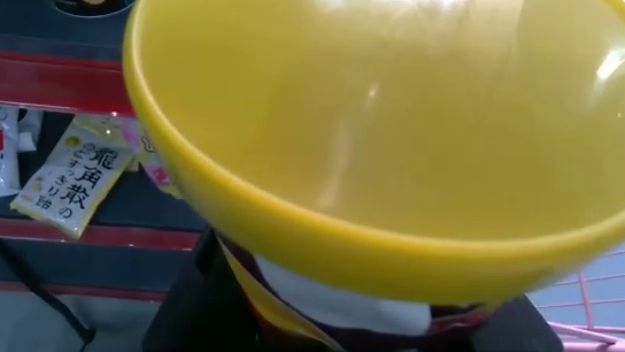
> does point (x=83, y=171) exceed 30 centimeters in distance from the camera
yes
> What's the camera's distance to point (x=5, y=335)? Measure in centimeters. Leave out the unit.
91.4
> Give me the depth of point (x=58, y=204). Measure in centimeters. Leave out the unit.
58.1
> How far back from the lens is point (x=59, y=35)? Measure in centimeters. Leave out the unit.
24.2
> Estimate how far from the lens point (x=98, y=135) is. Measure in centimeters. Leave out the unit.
63.8
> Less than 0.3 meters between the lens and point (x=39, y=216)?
no
